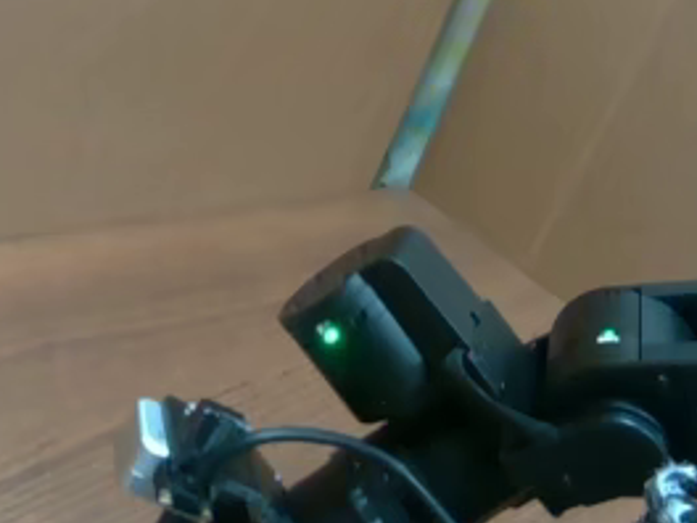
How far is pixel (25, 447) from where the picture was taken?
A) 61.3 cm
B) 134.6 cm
A
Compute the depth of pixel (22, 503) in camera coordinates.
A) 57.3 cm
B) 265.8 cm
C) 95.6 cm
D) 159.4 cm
A
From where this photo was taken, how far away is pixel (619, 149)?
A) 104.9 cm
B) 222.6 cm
A
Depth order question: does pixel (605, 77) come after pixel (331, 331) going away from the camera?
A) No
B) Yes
B
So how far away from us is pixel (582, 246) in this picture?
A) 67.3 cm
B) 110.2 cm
B
